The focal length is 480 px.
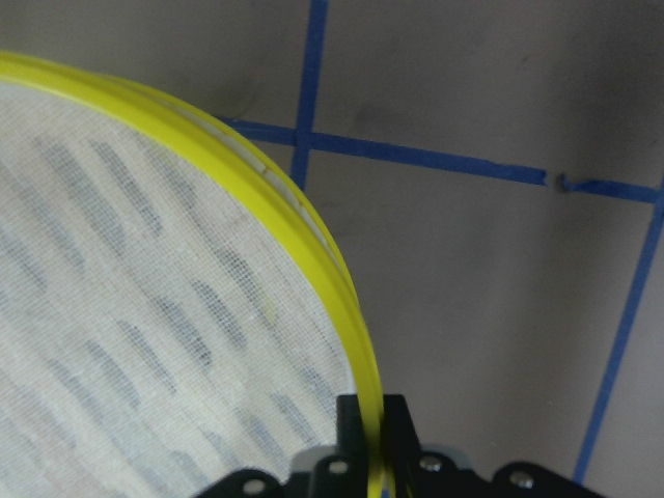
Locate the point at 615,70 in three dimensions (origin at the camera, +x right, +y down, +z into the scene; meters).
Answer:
(0.168, -0.107, 0.289)

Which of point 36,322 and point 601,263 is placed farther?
point 601,263

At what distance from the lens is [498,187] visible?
301mm

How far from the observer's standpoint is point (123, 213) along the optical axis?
0.160 m

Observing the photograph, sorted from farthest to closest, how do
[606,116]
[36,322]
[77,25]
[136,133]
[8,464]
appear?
[606,116] → [77,25] → [8,464] → [36,322] → [136,133]

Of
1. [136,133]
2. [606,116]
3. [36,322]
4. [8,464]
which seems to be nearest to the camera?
[136,133]

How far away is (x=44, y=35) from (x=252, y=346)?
0.711 ft

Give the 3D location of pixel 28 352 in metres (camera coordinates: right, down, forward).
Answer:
(-0.114, 0.039, 0.175)

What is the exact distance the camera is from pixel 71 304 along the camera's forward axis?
170 mm

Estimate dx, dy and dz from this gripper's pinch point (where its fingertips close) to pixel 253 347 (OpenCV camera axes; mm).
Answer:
(-41, -24, 13)

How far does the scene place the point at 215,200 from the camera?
0.156 meters

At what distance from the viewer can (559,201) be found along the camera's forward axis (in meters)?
0.307

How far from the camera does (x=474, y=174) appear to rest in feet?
0.977

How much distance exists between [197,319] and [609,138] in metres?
0.271

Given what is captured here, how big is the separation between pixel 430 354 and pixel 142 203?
0.227m

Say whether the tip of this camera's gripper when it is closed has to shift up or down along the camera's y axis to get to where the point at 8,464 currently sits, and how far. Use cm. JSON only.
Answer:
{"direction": "down", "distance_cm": 2.8}

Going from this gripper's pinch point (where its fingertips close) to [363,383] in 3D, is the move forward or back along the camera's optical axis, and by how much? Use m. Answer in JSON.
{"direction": "back", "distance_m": 0.025}

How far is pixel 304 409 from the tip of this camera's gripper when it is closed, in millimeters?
27

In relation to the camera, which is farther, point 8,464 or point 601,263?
point 601,263

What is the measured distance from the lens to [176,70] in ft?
0.882

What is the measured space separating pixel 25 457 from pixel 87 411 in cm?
3.6

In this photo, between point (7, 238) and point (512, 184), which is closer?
point (7, 238)

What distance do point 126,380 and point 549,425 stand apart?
0.978ft

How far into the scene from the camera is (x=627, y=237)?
31.6 cm

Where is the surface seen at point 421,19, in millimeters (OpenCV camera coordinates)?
(48, -129, 273)

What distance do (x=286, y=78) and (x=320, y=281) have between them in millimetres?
182

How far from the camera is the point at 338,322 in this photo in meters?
0.132
